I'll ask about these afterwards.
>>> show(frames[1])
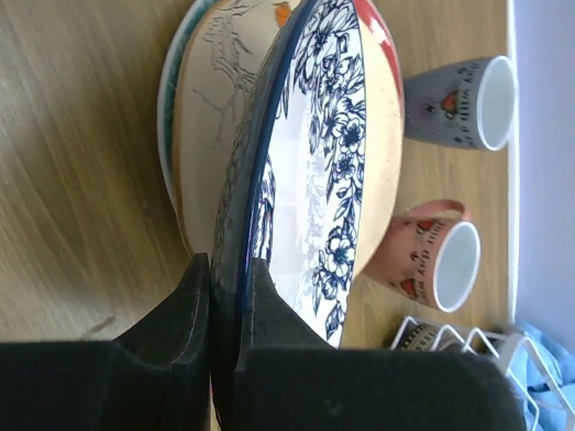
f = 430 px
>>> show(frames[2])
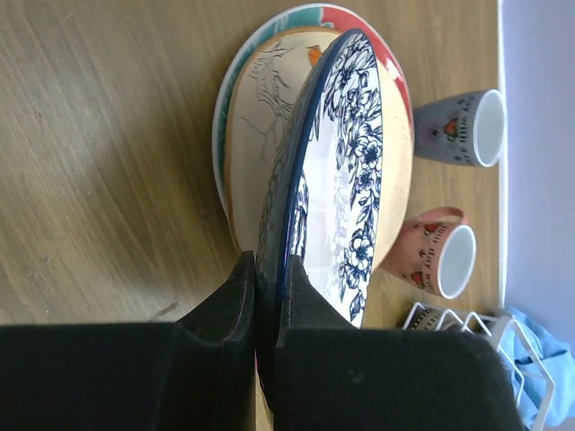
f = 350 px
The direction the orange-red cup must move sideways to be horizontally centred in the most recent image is left.
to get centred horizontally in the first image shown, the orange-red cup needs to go left.
